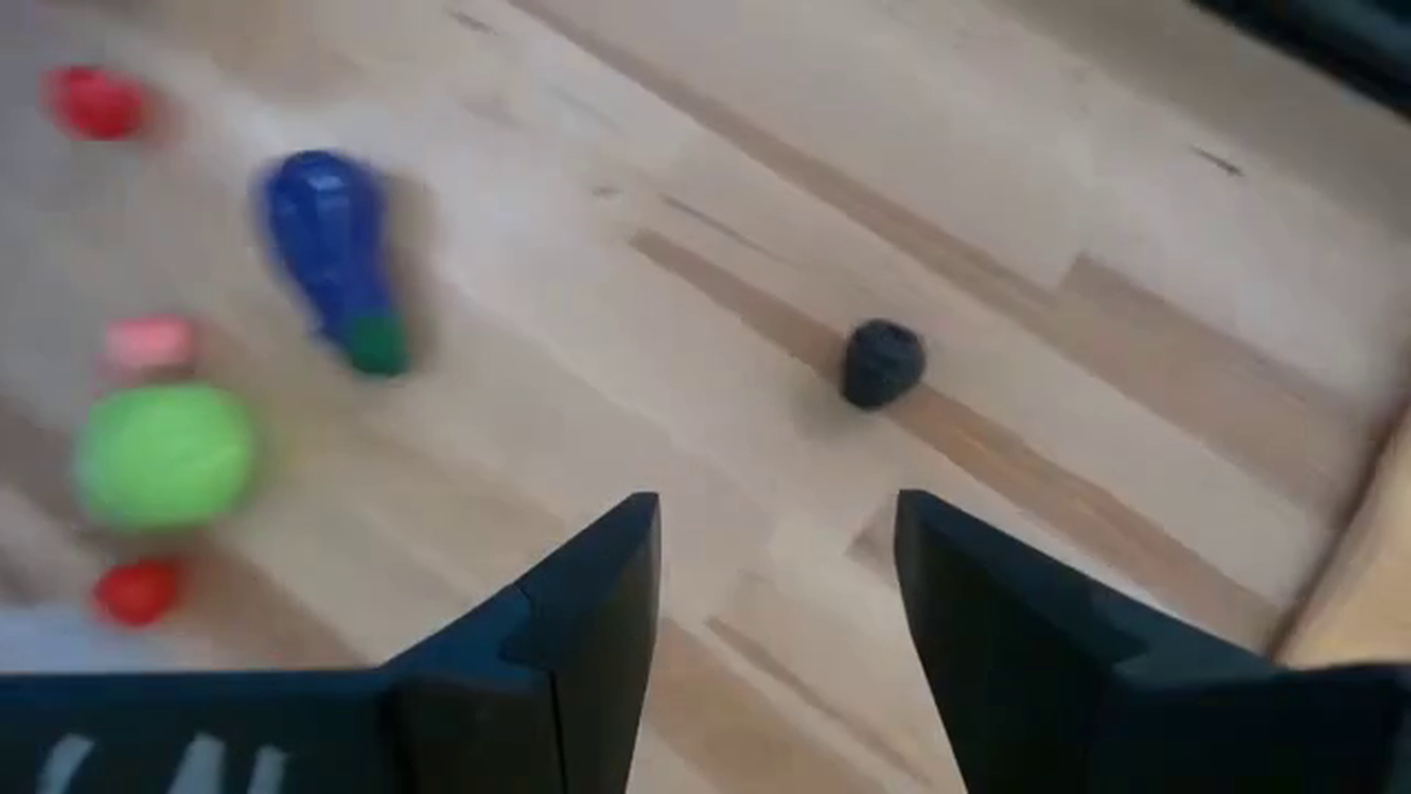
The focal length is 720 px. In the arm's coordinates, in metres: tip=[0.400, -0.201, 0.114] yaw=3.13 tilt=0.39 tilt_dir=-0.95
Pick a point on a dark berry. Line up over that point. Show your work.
Dark berry: pixel (880, 365)
Going straight down, the gripper lands at: (842, 442)
Error right in the picture ≈ 0.012 m
Error up in the picture ≈ 0.024 m
Picture right, in the arm's axes = (cos(yaw), sin(yaw)) = (cos(3.13), sin(3.13)) = (-1.000, 0.012)
Picture up, in the arm's axes = (-sin(yaw), cos(yaw)) = (-0.012, -1.000)
Move = error right · picture right + error up · picture up = 0.012 · (-1.000, 0.012) + 0.024 · (-0.012, -1.000) = (-0.012, -0.024) m
New position = tip + move = (0.400, -0.201) + (-0.012, -0.024) = (0.388, -0.225) m
Length of the move = √((-0.012)² + (-0.024)²) = 0.027 m
Already lined up (within 0.02 m)? 0.027 ≥ 0.02, so no
